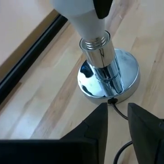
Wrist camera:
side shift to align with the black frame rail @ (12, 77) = left by 19 cm
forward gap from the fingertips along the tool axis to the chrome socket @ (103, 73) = 10 cm
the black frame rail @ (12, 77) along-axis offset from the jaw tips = 17 cm
